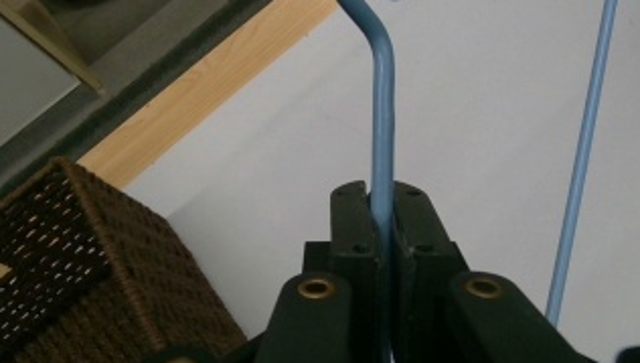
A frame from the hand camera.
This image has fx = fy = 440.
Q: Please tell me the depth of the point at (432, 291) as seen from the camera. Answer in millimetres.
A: 70
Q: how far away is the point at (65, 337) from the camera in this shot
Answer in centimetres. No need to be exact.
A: 37
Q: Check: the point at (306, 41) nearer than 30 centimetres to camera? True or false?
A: False.
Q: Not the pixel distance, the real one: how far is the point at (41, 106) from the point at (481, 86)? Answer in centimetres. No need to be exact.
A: 133
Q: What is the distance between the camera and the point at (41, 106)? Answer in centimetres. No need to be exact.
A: 129
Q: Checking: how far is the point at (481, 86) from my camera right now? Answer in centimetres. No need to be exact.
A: 36
